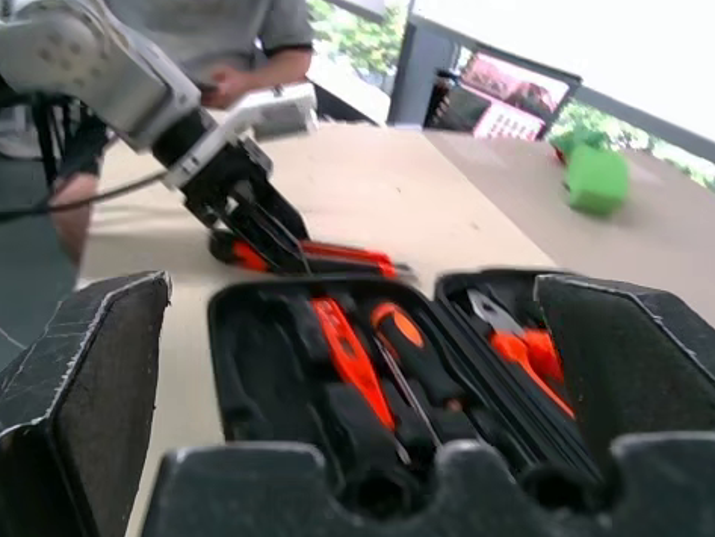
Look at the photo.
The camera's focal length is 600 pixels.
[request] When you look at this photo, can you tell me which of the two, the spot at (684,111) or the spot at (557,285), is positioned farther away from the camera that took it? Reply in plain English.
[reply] Ranking the spot at (684,111) and the spot at (557,285) by depth, the farther comes out as the spot at (684,111).
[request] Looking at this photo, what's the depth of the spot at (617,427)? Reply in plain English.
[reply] The image puts the spot at (617,427) at a depth of 8.0 cm.
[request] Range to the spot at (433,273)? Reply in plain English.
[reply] As far as I can tell, the spot at (433,273) is 46.8 cm from the camera.
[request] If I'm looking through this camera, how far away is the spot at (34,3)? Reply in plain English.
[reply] The spot at (34,3) is at a depth of 30.9 cm.
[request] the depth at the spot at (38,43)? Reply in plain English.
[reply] The spot at (38,43) is at a depth of 31.6 cm.
